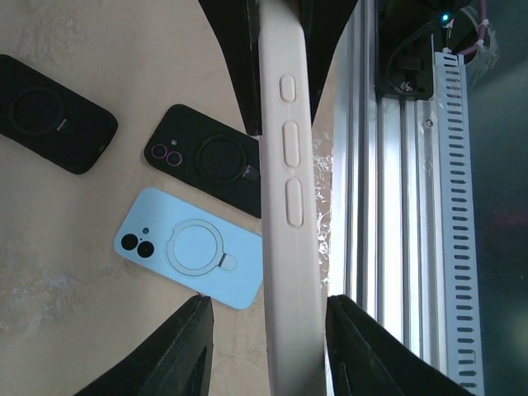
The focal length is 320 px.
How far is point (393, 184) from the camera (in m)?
0.373
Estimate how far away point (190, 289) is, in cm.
32.5
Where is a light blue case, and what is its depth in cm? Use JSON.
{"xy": [204, 252], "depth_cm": 32.2}
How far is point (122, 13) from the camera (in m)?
0.376
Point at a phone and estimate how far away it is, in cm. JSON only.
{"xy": [204, 153], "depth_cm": 34.3}
